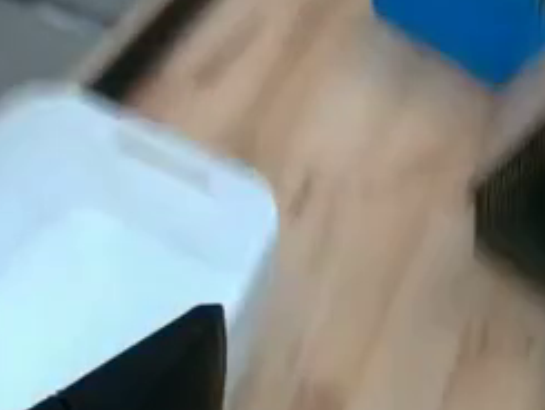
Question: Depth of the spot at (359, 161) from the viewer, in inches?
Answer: 19.4 in

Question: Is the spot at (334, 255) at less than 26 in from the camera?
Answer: yes

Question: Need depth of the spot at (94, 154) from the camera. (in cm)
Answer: 35.7 cm

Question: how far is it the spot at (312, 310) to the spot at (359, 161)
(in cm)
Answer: 12.2 cm

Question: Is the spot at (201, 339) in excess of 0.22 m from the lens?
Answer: no

